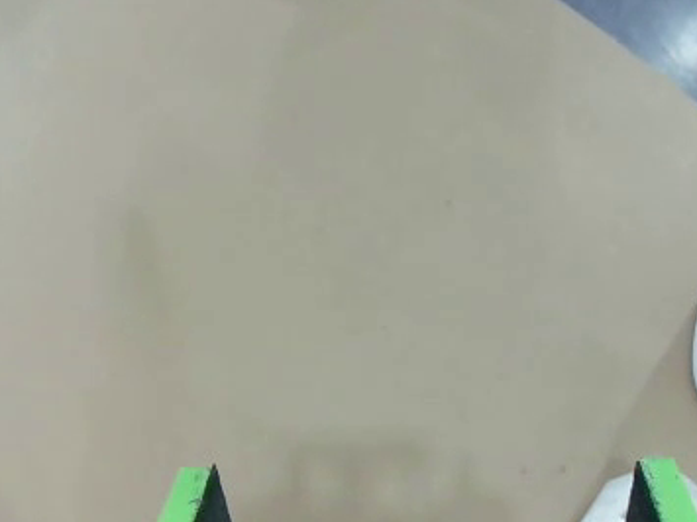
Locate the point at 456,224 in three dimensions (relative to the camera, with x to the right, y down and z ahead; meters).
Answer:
(0.073, -0.025, 0.482)

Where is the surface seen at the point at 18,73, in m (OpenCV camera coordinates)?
(-0.267, -0.148, 0.517)

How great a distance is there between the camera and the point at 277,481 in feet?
1.412

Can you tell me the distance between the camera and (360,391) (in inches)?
17.63

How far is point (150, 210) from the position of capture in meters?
0.482

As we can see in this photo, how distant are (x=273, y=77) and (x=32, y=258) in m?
0.218

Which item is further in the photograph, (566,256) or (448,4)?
(448,4)

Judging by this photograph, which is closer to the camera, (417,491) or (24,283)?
(417,491)

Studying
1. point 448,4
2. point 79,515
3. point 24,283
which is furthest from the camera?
point 448,4

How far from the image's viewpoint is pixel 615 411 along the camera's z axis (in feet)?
1.457

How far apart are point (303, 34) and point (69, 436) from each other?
334 millimetres

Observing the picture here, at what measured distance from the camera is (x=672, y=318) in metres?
0.463

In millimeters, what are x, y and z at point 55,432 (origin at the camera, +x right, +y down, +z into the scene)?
(-196, 111, 437)

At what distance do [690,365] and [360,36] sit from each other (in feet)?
1.129

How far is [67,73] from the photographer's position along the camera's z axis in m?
0.516

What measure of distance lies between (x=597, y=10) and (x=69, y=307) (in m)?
1.556

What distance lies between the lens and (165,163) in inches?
19.43

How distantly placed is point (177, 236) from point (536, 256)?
0.246 meters

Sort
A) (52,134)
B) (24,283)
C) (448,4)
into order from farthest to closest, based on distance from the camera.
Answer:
(448,4), (52,134), (24,283)

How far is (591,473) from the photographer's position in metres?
0.432

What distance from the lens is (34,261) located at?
471mm
